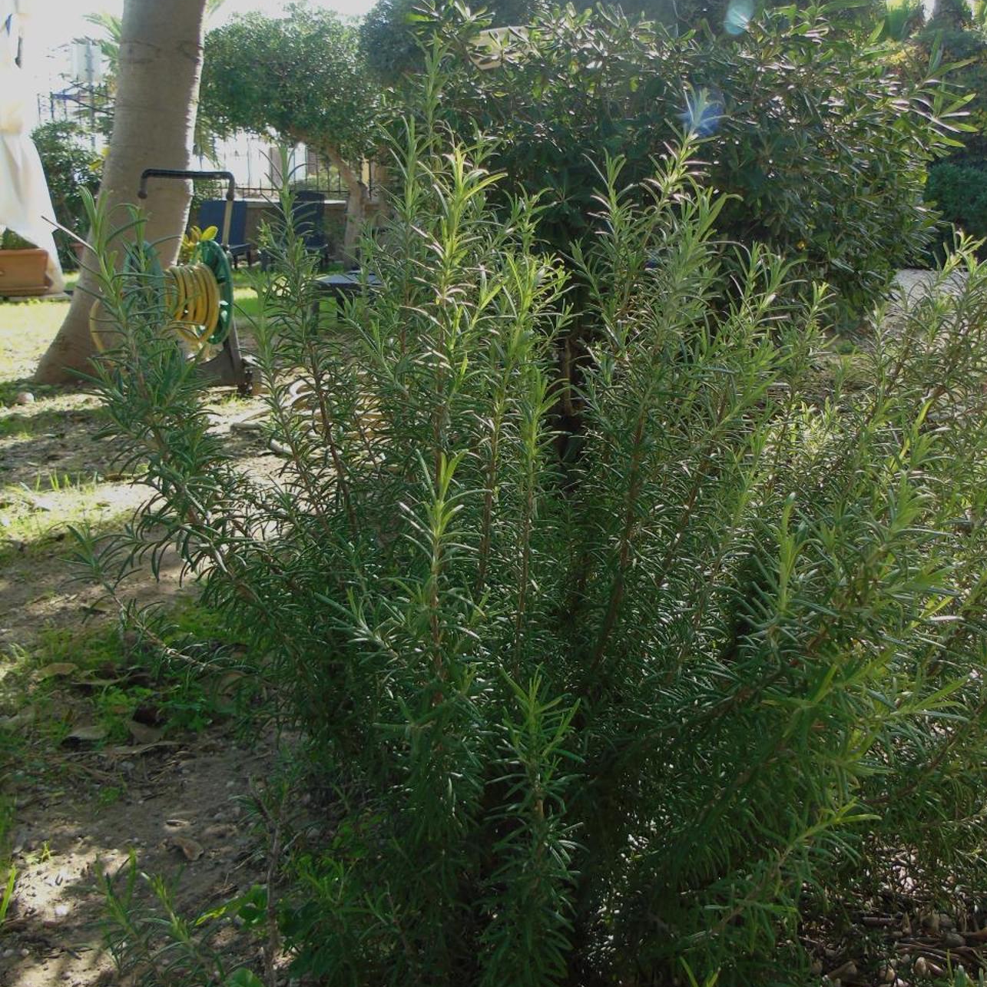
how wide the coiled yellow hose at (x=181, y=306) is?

Approx. 34 cm

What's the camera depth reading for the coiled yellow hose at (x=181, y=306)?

Approx. 447 cm

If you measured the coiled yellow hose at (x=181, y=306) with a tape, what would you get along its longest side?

Approx. 50 cm

